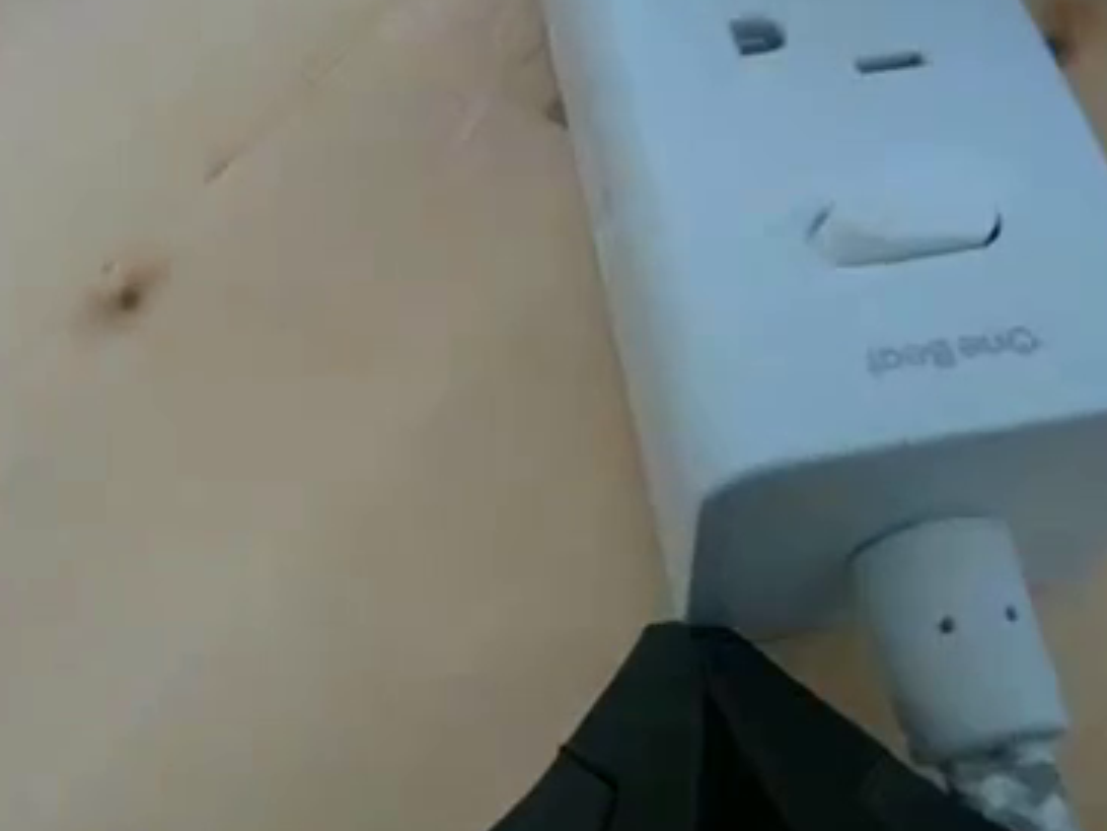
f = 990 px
If you pull the white power strip at (913, 345) toward the centre of the photo, on which side of it are you, left or right?
left
With col = int(2 * x / width), which index would the white power strip at (913, 345) get, column 0 or column 1?
column 1
Which side border of the image, left or right, has less space between it and the switch at (913, 214)?
right
If the robot must leave behind whichever item appears nearer the bottom of the photo, which of the switch at (913, 214) or the white power strip at (913, 345) does it take?
the switch
